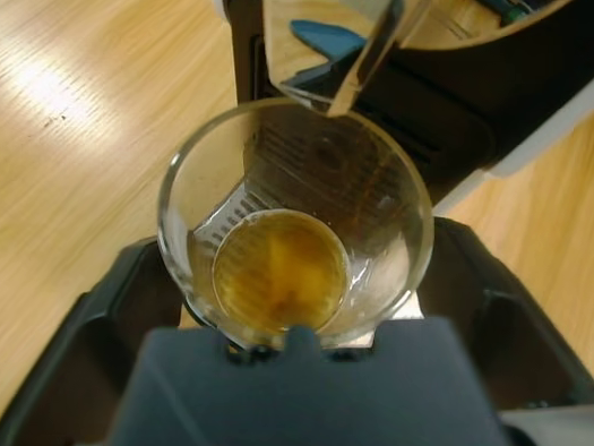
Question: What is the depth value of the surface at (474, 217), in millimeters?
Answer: 221 millimeters from the camera.

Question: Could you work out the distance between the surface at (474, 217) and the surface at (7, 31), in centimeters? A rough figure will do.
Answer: Looks like 34 centimeters.

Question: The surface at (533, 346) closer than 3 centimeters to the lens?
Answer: no

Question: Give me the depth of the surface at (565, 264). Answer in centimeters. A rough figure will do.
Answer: It's 22 centimeters away.

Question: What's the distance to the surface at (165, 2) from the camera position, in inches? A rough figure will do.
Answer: Its depth is about 10 inches.

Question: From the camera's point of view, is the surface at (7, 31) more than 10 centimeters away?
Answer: yes

